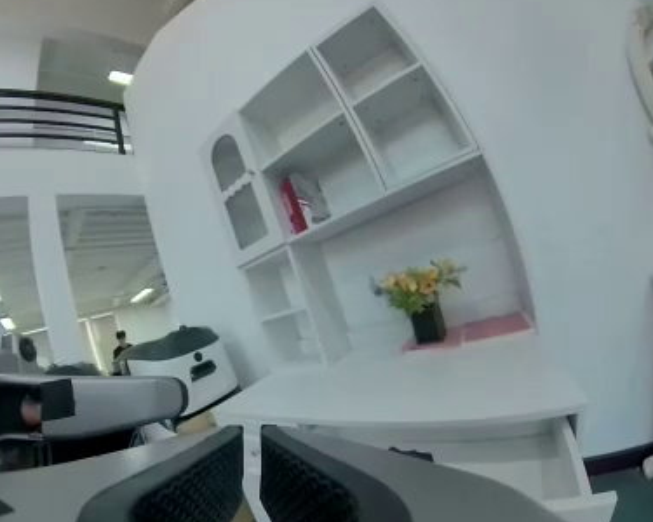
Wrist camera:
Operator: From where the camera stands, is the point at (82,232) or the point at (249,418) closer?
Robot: point at (249,418)
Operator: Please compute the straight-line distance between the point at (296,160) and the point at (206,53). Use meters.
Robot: 1.28
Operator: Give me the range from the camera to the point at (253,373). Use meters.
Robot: 1.51
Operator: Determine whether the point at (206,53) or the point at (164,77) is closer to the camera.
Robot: point at (206,53)
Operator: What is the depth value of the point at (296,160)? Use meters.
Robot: 1.08
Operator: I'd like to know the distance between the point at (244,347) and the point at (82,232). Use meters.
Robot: 2.45
